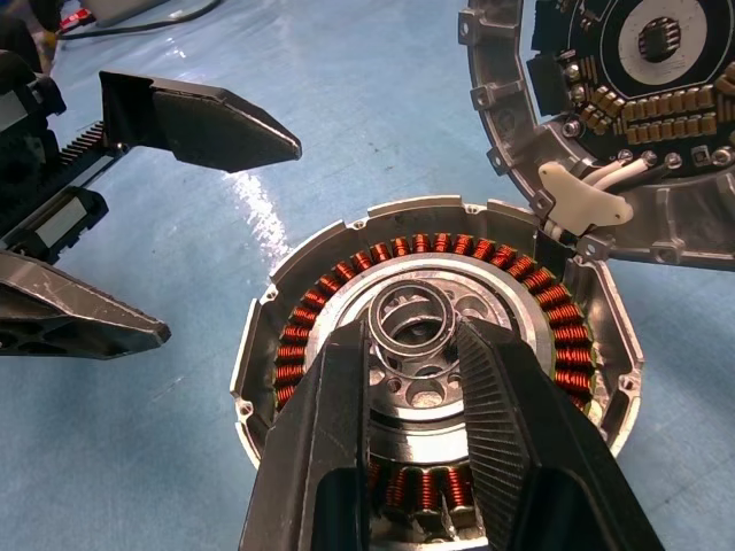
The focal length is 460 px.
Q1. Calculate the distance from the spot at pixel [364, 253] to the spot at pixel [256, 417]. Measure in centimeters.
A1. 5.4 cm

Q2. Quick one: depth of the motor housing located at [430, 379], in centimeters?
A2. 10.1 cm

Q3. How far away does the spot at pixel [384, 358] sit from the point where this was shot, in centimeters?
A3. 10.5 cm

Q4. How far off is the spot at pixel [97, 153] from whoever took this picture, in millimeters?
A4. 149 mm

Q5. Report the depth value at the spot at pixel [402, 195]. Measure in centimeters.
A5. 20.3 cm

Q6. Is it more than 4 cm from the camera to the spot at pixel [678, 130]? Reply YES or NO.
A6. YES

